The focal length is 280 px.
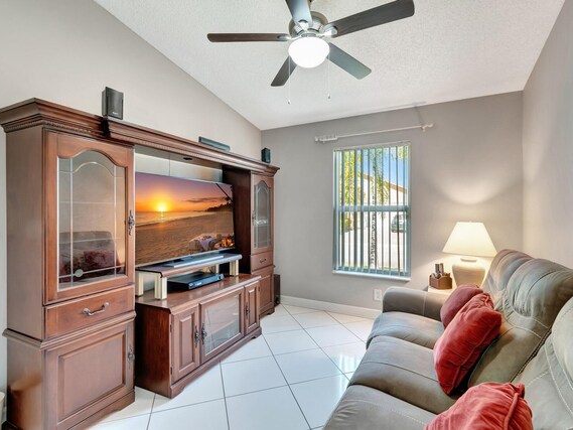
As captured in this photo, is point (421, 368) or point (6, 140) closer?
point (421, 368)

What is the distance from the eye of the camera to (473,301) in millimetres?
1497

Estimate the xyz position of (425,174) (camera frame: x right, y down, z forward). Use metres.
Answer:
(1.56, -0.45, 3.05)

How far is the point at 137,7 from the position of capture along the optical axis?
2242 mm

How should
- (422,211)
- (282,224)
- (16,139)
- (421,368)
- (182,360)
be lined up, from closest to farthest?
(421,368) → (16,139) → (182,360) → (422,211) → (282,224)

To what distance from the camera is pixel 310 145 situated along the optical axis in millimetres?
3728

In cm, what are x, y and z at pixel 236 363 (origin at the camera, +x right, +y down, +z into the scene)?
(-43, 129, 246)

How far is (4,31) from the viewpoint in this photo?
1796mm

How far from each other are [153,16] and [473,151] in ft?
10.5

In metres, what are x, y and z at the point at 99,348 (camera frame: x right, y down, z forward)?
(-1.18, 0.85, 1.83)

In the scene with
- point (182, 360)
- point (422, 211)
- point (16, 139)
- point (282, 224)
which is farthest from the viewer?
point (282, 224)

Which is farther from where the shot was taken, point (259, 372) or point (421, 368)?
point (259, 372)

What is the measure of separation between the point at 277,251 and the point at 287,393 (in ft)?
7.00

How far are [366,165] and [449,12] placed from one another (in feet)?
5.63

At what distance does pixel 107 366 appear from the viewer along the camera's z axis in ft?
6.12

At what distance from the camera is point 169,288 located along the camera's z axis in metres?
2.50

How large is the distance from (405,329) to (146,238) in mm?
2058

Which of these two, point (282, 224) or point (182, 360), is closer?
point (182, 360)

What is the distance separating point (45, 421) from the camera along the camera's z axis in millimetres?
1586

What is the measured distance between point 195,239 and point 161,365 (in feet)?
3.56

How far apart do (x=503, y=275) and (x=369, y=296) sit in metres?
1.87

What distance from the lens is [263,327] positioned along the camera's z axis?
3172 mm

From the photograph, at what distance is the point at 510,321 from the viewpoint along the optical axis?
4.24 ft
